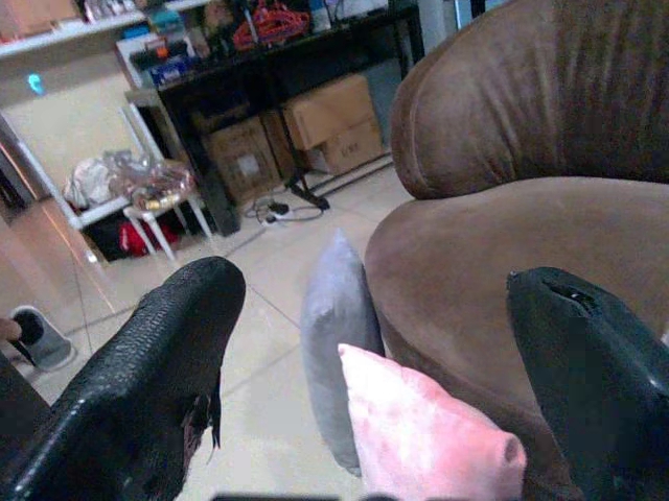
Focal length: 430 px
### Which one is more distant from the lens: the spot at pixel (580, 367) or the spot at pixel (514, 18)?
The spot at pixel (514, 18)

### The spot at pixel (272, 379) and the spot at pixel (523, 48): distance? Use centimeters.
91.8 cm

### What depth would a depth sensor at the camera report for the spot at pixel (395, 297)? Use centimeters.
64.2 cm

